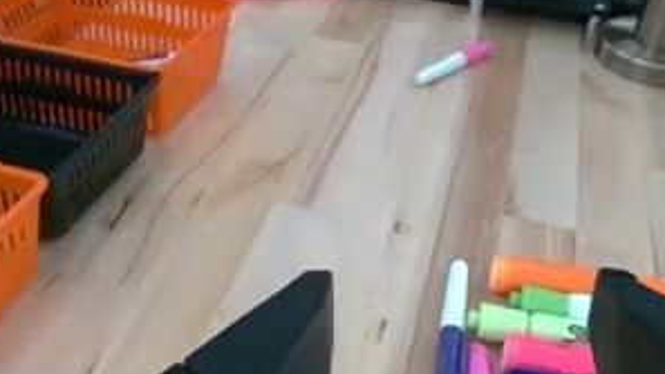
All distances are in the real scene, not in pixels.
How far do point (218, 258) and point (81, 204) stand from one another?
8.0cm

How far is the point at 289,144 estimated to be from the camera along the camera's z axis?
0.482 metres

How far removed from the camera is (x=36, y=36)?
545mm

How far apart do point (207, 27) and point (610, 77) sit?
31.5 cm

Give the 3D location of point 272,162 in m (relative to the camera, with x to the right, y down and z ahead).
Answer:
(-0.037, -0.016, 0.465)

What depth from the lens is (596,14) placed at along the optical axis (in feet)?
2.035

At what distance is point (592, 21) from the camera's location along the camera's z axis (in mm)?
618

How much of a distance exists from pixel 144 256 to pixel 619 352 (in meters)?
0.333

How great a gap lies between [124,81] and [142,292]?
136mm

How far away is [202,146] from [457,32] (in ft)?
0.866

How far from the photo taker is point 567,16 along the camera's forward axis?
2.082ft

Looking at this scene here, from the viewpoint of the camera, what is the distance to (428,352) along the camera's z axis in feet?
1.135

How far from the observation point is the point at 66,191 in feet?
1.239

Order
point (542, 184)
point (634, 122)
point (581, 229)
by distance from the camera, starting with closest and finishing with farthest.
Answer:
point (581, 229) < point (542, 184) < point (634, 122)

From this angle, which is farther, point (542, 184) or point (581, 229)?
point (542, 184)

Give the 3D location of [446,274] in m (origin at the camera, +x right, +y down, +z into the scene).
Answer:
(0.062, 0.047, 0.387)

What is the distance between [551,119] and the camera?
513mm

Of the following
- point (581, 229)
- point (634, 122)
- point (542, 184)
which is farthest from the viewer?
point (634, 122)

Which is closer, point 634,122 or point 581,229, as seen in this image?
point 581,229

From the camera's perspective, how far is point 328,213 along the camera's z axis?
1.397ft

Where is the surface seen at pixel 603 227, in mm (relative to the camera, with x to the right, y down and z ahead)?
(162, 24, 420)

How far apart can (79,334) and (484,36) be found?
414 millimetres
